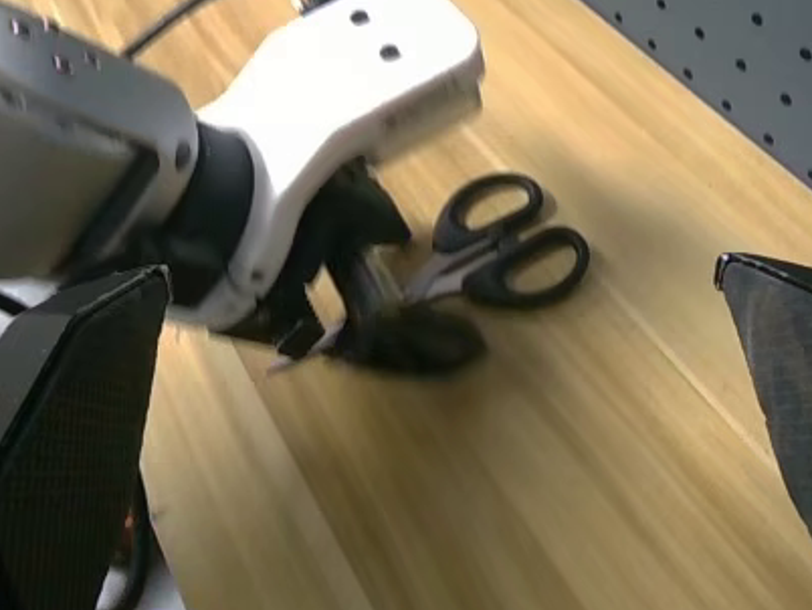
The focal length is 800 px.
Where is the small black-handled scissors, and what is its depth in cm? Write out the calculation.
Position in the image: (475, 261)
Edge pixels: (432, 235), (585, 245)
Size in the image = √((585 - 432)² + (245 - 235)²) = 153 px
Actual size ≈ 6.2 cm
Depth = focal length × actual size / size in the image = 800 × 6.2 / 153 = 32.4 cm
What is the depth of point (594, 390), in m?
0.292
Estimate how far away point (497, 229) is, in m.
0.330
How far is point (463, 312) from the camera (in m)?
0.315
